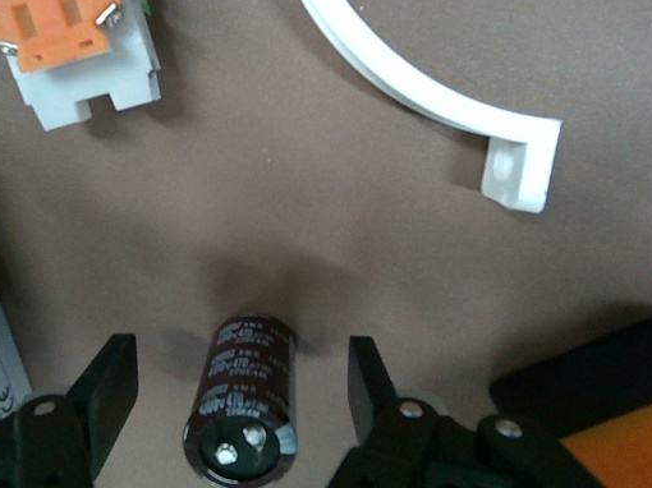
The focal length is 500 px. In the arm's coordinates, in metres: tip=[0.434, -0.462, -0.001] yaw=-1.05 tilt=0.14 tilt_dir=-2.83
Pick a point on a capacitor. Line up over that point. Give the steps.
Capacitor: pixel (243, 397)
Spot straight below the gripper: (241, 374)
Gap right in the image ≈ 0.005 m
Gap up in the image ≈ 0.018 m, after correcting for the viewing angle (in raw pixels, the point is below the landing spot)
Image right, in the arm's axes = (cos(yaw), sin(yaw)) = (cos(-1.05), sin(-1.05)) = (0.498, -0.867)
Image up, in the arm's axes = (-sin(yaw), cos(yaw)) = (0.867, 0.498)
Move = gap right * image right + gap up * image up = 0.005 * (0.498, -0.867) + 0.018 * (0.867, 0.498) = (0.018, 0.005) m
Target = tip + move = (0.434, -0.462) + (0.018, 0.005) = (0.452, -0.457) m
Length of the move = sqrt(0.018^2 + 0.005^2) = 0.019 m
Lined up already (within 0.02 m)? 0.019 < 0.02, so yes
